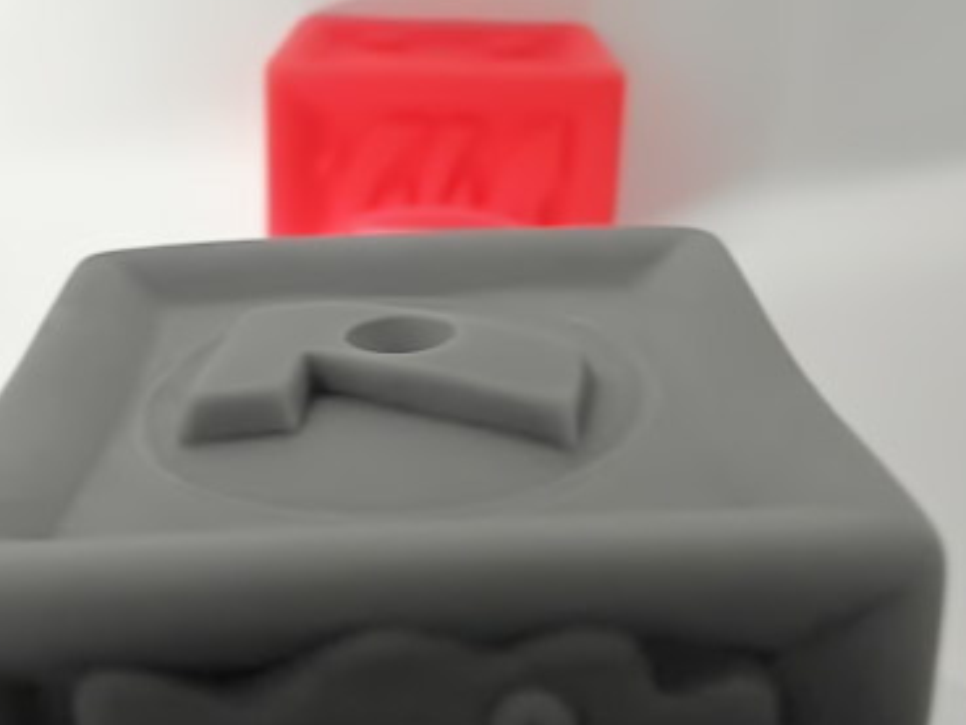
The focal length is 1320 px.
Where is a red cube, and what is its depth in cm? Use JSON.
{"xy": [404, 124], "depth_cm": 20.4}
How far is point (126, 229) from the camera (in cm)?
26.2
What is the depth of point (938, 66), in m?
0.251
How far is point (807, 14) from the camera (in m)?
0.248
